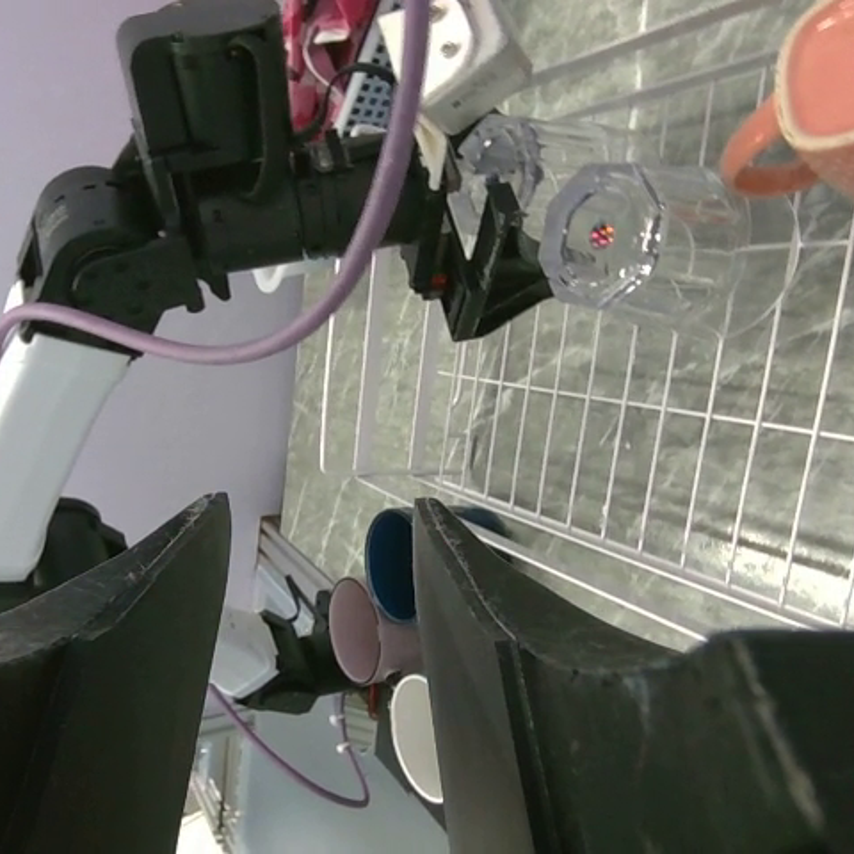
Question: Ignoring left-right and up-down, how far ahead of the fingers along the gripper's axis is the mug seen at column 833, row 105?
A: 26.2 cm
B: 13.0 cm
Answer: B: 13.0 cm

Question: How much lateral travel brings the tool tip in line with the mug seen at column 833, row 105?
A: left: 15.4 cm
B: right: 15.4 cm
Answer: B: right: 15.4 cm

